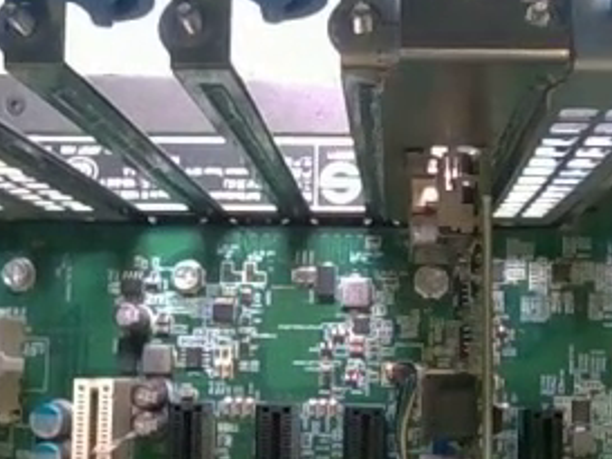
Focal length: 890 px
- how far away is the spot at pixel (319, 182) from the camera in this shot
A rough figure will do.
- 0.21 metres.
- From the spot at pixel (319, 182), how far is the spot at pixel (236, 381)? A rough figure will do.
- 0.05 metres.
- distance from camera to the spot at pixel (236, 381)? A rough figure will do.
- 0.21 metres.
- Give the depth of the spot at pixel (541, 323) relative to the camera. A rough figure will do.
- 0.21 metres.
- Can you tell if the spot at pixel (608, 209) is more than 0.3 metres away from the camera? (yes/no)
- No.
